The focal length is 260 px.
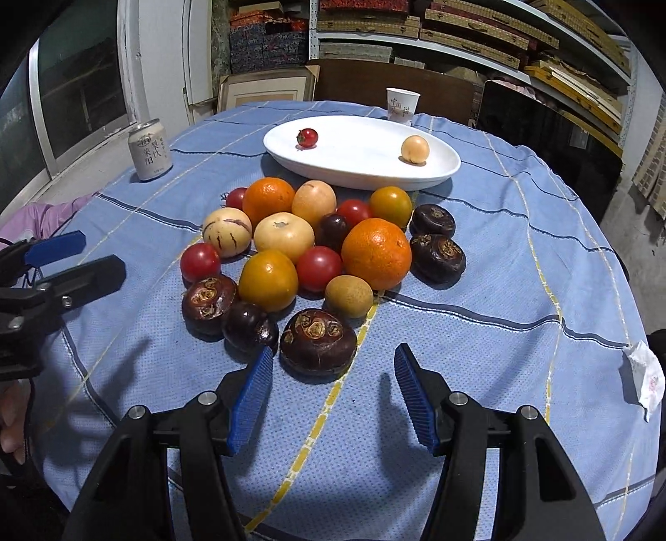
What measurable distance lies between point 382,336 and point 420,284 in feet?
0.18

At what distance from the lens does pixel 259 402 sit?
0.09 meters

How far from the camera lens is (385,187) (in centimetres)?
20.6

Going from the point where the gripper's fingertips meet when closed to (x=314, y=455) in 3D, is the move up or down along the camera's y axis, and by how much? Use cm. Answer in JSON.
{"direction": "down", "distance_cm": 4.9}

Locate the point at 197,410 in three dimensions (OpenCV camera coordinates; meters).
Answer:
(-0.044, 0.040, 0.066)

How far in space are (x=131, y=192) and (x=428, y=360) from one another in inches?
16.87

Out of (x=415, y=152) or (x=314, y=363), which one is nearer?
(x=314, y=363)

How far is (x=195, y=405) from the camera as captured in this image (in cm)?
6.8

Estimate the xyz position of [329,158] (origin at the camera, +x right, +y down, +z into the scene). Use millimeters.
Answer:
(-6, -161, 303)

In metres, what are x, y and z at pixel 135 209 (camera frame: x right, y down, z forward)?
(-0.258, -0.097, 0.247)

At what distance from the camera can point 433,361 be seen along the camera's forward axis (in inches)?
5.63

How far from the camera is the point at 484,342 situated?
0.15 meters

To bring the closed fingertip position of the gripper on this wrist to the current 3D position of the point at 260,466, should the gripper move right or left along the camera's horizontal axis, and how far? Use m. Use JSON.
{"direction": "left", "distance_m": 0.038}

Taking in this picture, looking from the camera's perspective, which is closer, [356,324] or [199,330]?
[199,330]

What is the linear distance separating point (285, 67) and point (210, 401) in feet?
5.48

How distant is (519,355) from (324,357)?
0.13 metres

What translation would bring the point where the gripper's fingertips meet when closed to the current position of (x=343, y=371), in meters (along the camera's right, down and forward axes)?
(0.004, 0.013, 0.009)

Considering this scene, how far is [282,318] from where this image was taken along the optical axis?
0.523ft

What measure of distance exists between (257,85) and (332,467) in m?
1.66

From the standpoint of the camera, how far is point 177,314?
15.6 centimetres

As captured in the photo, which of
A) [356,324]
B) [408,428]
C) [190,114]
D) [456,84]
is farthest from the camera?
[190,114]

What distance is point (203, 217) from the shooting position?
225mm

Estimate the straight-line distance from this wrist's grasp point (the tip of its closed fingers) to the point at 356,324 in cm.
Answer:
3.5

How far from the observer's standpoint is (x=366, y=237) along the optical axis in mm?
156

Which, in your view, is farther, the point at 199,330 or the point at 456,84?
the point at 456,84

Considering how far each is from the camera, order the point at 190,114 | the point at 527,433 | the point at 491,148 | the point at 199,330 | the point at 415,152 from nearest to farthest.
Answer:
the point at 527,433
the point at 199,330
the point at 415,152
the point at 491,148
the point at 190,114

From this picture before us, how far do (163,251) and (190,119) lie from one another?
1.53 m
